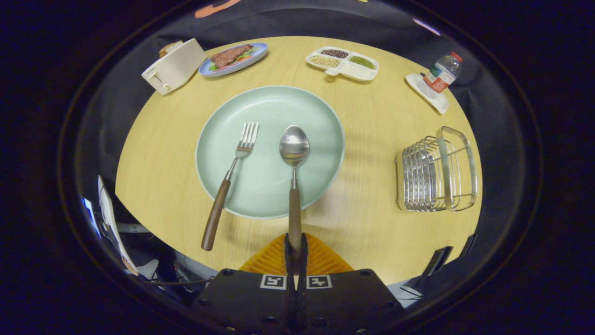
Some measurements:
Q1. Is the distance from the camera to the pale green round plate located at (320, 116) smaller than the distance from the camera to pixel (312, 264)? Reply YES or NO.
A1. NO.

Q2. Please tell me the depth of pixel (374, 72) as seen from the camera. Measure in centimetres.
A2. 23.6

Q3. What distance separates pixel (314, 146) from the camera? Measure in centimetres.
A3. 20.0

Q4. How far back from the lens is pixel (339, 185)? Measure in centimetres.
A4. 19.3

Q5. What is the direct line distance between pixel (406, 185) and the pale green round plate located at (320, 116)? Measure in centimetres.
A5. 16.3

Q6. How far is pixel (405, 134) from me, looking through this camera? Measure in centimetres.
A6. 21.1

